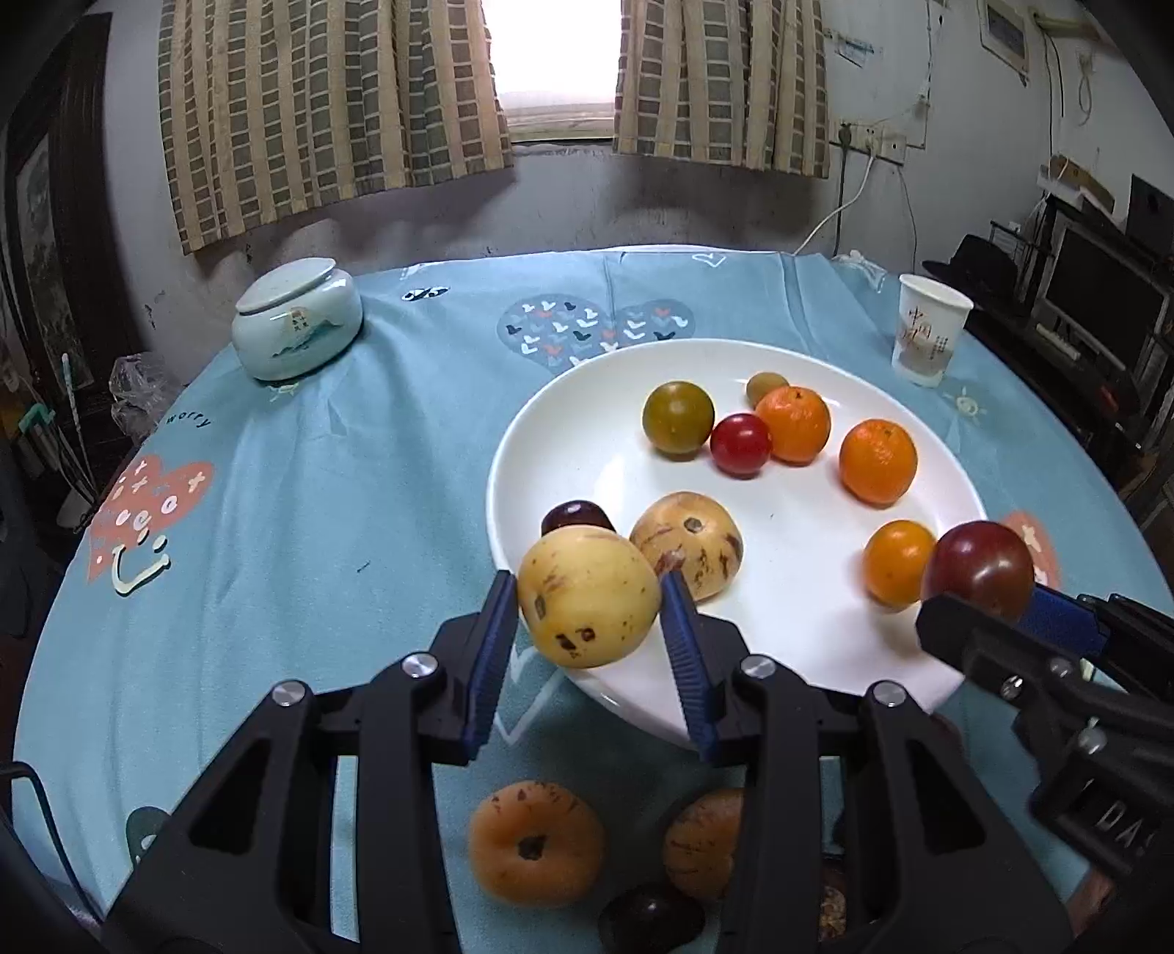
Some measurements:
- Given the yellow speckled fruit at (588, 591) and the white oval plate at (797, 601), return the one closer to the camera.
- The yellow speckled fruit
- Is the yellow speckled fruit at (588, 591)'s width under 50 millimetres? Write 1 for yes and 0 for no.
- 1
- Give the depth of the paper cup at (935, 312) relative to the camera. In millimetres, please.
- 264 millimetres
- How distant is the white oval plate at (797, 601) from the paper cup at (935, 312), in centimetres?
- 27.3 centimetres
